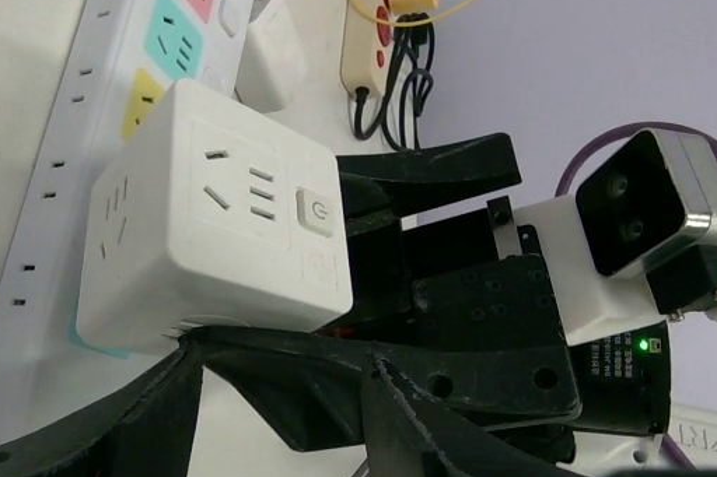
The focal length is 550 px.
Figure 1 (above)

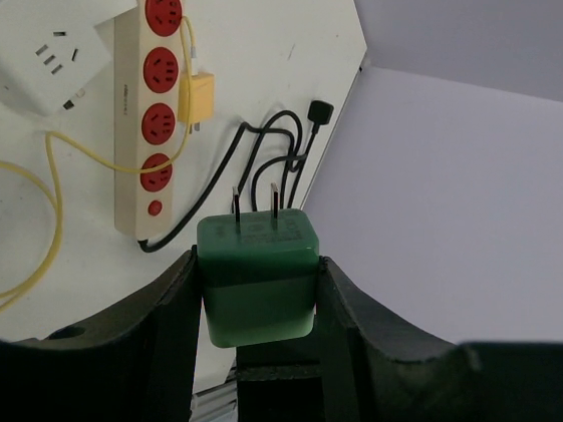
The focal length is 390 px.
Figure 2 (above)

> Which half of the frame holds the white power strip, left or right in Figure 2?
Left.
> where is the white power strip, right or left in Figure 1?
Left.
